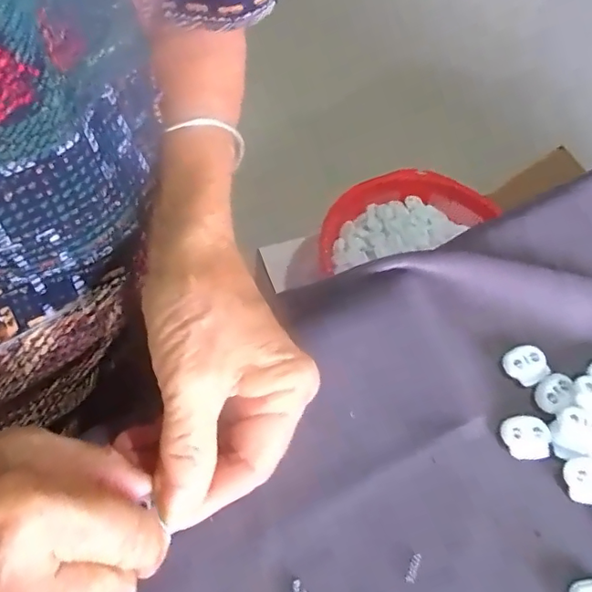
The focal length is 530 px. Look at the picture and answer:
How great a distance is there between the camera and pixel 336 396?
0.271 meters

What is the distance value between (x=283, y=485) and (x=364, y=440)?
45mm

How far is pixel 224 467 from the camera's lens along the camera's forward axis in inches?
8.39

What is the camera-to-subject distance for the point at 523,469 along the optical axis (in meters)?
0.263

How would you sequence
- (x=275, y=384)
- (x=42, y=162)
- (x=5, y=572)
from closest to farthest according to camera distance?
1. (x=5, y=572)
2. (x=42, y=162)
3. (x=275, y=384)

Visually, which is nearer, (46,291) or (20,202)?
(20,202)

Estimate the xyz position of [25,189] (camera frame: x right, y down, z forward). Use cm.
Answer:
(-9.9, -3.9, 18.4)

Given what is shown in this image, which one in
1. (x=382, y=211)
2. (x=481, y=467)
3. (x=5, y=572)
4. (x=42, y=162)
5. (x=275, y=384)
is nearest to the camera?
(x=5, y=572)

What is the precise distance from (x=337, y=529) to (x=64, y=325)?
0.510 feet

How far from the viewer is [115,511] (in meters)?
0.175

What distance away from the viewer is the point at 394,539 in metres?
0.242

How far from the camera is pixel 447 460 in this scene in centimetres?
26.0

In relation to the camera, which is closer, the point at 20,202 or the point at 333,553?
the point at 20,202

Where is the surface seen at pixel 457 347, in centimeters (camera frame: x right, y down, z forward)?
(8.4, 2.6, 29.1)

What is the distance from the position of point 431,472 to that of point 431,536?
0.027m

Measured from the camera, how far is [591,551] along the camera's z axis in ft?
0.813

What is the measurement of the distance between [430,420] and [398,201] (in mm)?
449

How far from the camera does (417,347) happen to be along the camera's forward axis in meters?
0.289

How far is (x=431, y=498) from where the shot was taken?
251 mm

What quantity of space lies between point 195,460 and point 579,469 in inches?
7.00

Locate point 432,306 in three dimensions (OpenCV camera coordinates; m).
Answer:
(0.075, 0.005, 0.301)

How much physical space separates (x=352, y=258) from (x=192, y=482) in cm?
44.9

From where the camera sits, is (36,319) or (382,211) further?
(382,211)
